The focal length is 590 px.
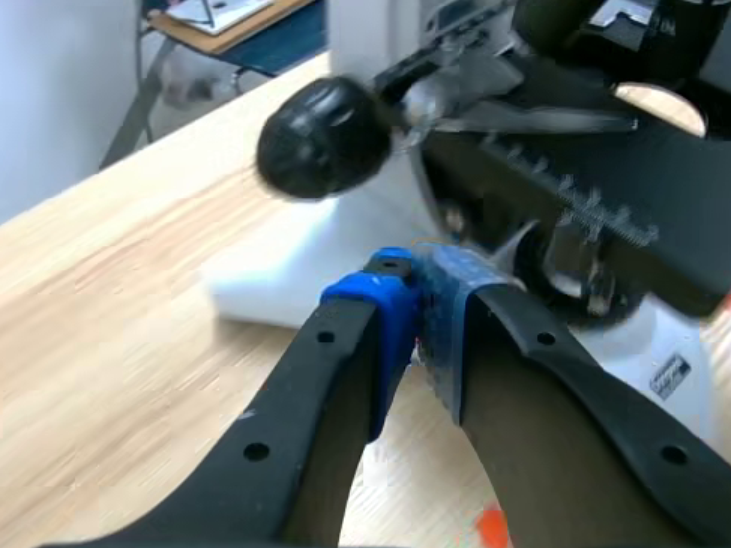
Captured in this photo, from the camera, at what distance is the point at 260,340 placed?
37.0cm

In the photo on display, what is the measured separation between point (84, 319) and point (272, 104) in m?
0.245

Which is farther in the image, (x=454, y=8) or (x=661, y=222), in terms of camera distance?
(x=454, y=8)

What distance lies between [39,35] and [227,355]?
1174 millimetres

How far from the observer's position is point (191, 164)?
47.6 cm

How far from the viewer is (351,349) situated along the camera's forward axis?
0.300ft

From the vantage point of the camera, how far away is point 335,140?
0.269 meters

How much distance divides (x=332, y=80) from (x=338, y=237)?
0.298ft

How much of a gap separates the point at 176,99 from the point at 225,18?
0.549m

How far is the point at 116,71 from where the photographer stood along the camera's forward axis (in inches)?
56.41

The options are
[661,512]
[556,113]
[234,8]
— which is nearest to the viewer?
[661,512]

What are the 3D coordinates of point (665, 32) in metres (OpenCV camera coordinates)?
(0.094, -0.076, 0.185)

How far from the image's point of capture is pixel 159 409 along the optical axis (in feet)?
1.130

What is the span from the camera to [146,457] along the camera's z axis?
1.071 ft

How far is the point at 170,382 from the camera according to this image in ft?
1.167

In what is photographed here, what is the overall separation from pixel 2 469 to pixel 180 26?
1.013 m

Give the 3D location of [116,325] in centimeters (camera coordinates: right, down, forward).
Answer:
(-16.2, 3.3, 38.3)

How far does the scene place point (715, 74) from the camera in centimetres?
21.0

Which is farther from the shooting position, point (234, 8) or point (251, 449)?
point (234, 8)

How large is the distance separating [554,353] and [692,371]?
0.772 ft

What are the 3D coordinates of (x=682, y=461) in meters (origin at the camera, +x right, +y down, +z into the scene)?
(0.037, 0.022, 0.068)

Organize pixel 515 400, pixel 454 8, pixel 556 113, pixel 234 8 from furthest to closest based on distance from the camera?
pixel 234 8
pixel 454 8
pixel 556 113
pixel 515 400

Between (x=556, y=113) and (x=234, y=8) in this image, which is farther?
(x=234, y=8)
